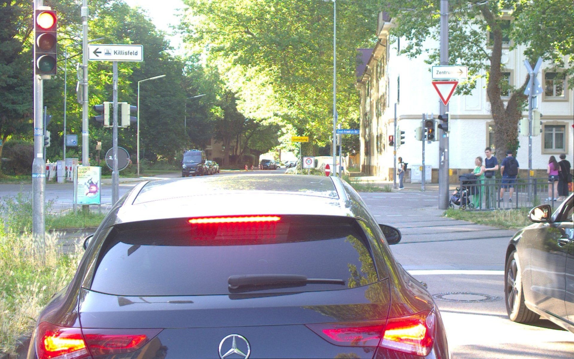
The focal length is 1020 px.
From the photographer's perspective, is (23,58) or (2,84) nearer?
(2,84)

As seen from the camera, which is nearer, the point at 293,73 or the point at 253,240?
the point at 253,240

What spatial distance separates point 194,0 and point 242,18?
343 cm

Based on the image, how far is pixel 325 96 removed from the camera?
67145mm

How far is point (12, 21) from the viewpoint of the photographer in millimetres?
61640

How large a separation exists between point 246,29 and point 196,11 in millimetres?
5434

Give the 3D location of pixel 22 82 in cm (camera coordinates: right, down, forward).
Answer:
(-1573, -559, 6144)

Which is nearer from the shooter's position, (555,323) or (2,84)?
(555,323)

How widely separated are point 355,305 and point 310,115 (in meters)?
59.1

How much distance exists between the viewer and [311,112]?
62880 millimetres

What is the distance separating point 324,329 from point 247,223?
601mm

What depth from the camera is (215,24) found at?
65.3 meters

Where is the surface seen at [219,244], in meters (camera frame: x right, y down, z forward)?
(-0.26, 0.27, 4.02)

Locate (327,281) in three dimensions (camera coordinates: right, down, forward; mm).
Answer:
(159, 392, 3824)

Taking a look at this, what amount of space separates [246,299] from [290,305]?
0.19m

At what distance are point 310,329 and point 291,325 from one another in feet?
0.38

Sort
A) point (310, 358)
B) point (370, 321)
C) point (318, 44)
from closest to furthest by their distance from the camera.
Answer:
1. point (310, 358)
2. point (370, 321)
3. point (318, 44)

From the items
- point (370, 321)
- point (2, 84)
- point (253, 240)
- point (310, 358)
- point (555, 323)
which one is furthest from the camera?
point (2, 84)

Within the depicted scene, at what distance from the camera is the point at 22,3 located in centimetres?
7290

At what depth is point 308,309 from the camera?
3757 millimetres

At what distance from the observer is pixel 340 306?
3.75 metres

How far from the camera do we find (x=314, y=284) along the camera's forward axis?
149 inches

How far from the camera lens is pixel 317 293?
3.81 m
